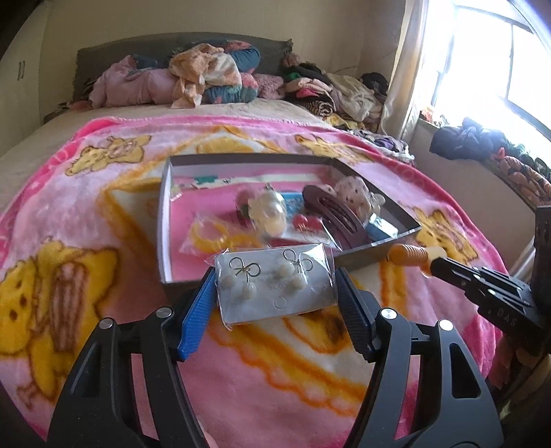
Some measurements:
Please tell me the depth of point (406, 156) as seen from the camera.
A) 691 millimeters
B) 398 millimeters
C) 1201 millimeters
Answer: C
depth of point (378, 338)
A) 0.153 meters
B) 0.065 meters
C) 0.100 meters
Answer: B
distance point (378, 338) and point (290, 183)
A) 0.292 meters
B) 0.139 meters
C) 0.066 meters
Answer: A
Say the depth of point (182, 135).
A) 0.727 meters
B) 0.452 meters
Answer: B
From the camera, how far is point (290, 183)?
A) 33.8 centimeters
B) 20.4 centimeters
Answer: A
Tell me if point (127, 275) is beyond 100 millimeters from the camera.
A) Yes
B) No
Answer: A
